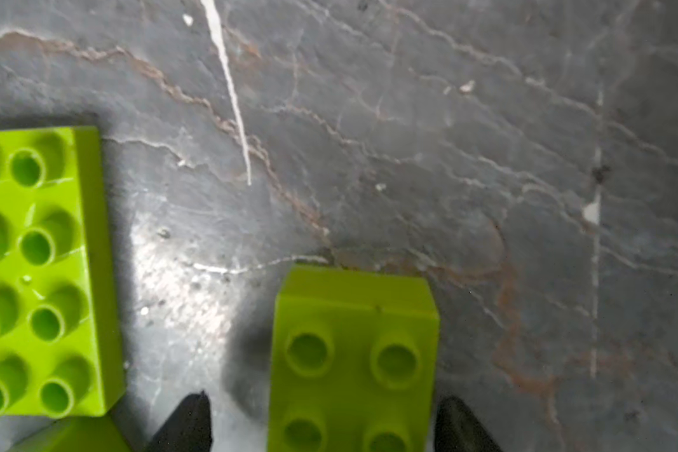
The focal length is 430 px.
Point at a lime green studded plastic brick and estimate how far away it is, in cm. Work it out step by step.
Pixel: (357, 323)
Opposite edges: (269, 408), (428, 420)
Size in pixels = sqrt((428 - 269)**2 + (420 - 408)**2) = 159 px
Actual size ~ 3.0 cm
Distance = focal length * actual size / size in pixels = 430 * 3.0 / 159 = 8.1 cm
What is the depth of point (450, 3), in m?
0.09
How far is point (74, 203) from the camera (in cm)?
9.5
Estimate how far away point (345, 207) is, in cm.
9.8
